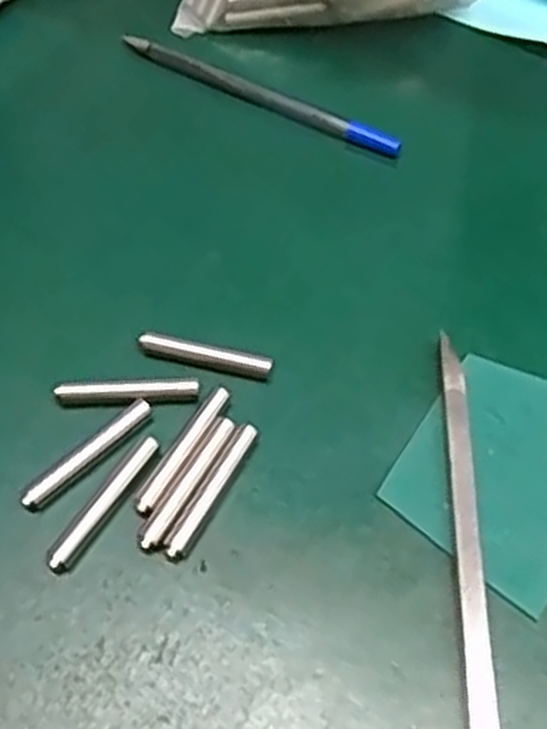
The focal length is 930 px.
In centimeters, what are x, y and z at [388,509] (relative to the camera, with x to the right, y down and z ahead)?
(3.8, 4.7, 31.3)

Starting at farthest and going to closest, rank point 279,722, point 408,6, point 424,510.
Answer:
1. point 408,6
2. point 424,510
3. point 279,722

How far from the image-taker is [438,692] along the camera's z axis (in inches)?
11.16

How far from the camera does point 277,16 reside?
0.433m

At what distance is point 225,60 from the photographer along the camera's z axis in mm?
446

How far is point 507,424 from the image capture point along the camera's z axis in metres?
0.322

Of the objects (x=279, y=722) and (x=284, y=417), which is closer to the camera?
(x=279, y=722)

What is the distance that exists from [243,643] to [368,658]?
0.123 feet

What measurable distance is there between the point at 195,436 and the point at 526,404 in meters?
0.116

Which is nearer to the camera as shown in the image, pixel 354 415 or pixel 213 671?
pixel 213 671

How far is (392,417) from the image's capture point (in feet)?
1.085

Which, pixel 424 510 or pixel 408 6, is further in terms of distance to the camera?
pixel 408 6

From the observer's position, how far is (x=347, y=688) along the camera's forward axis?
28.6 centimetres

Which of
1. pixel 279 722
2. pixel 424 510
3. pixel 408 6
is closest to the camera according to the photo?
pixel 279 722

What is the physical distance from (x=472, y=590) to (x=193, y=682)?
8.6cm

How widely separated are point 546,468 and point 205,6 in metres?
0.272

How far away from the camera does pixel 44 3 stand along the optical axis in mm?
454

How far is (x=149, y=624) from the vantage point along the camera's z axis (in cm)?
29.7

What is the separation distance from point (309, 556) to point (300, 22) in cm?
26.0

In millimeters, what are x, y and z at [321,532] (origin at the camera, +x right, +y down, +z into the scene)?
(16, 53, 310)

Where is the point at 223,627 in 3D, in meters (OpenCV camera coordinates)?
(-0.014, 0.077, 0.295)

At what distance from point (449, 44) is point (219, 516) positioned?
272mm

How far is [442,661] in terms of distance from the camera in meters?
0.288
